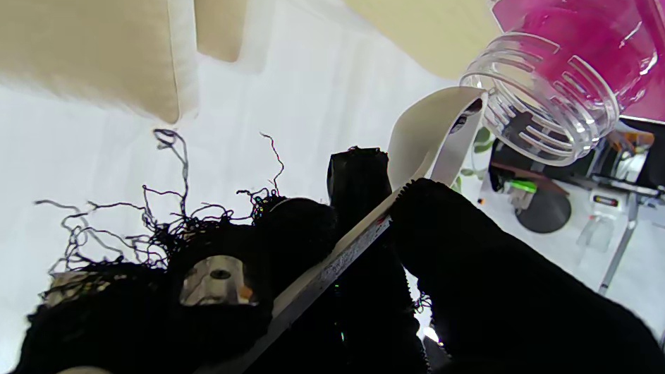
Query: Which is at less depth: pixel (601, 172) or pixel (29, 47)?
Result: pixel (29, 47)
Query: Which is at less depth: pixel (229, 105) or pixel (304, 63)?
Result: pixel (229, 105)
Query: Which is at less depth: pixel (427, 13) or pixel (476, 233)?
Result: pixel (476, 233)
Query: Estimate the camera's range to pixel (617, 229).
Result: 2356 millimetres
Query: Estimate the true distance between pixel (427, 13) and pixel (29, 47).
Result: 517 millimetres
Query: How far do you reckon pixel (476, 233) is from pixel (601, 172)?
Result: 2759 millimetres
